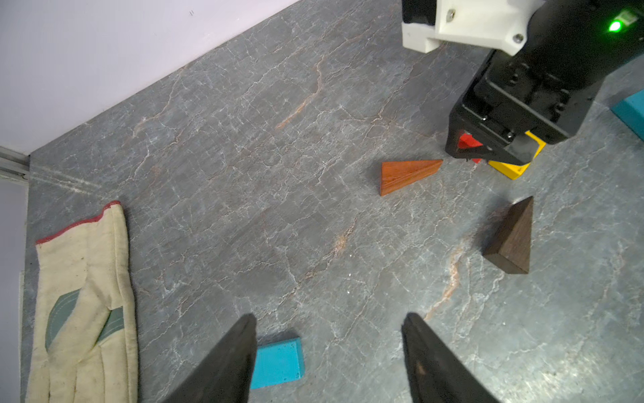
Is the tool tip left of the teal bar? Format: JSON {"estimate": false}
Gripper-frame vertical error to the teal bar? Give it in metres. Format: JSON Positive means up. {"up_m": -0.136}
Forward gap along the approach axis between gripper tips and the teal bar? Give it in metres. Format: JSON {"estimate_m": 0.061}
